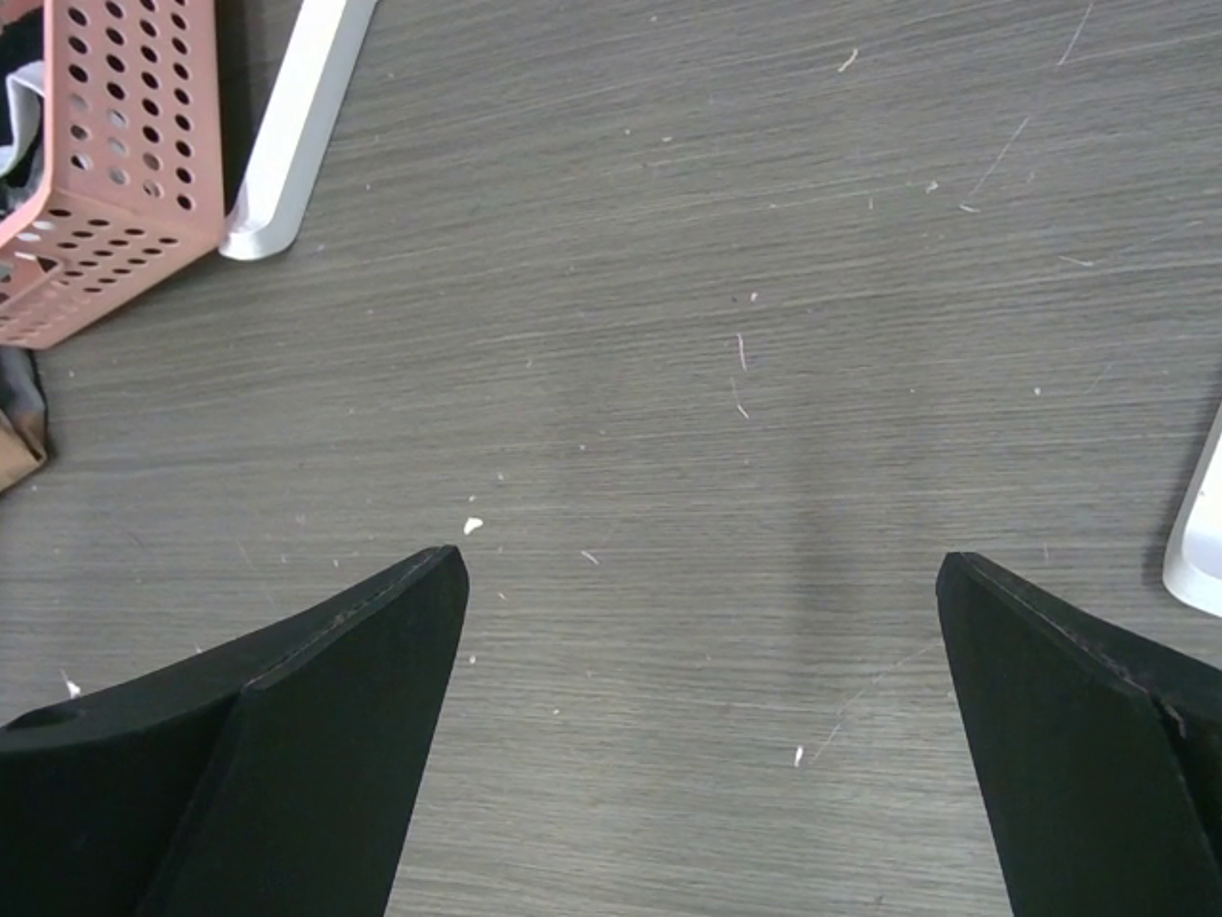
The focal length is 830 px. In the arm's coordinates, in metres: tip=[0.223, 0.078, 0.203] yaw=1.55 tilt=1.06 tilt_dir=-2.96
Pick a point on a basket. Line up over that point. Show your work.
Basket: pixel (123, 218)
Where the gripper would land: (863, 582)
Offset right in the image ≈ -0.329 m
Offset up in the image ≈ 0.169 m
Image right, in the arm's axes = (cos(yaw), sin(yaw)) = (cos(1.55), sin(1.55)) = (0.021, 1.000)
Image up, in the arm's axes = (-sin(yaw), cos(yaw)) = (-1.000, 0.021)
Move = offset right × image right + offset up × image up = -0.329 × (0.021, 1.000) + 0.169 × (-1.000, 0.021) = (-0.176, -0.325) m
Goal = tip + move = (0.223, 0.078) + (-0.176, -0.325) = (0.047, -0.247) m
Length of the move = √((-0.176)² + (-0.325)²) = 0.370 m
Lined up before moving (within 0.02 m)? 0.370 ≥ 0.02, so no
